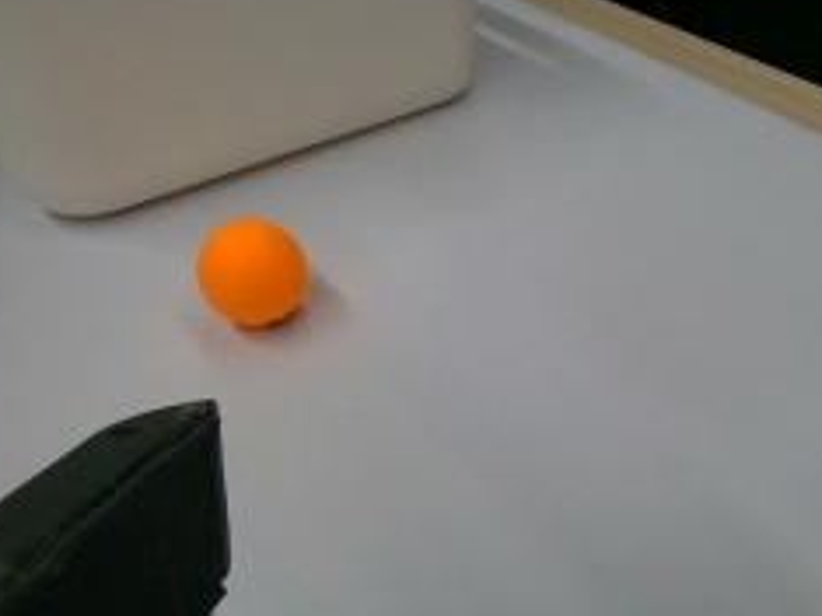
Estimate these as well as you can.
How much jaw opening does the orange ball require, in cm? 3.8
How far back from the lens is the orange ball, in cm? 27.3
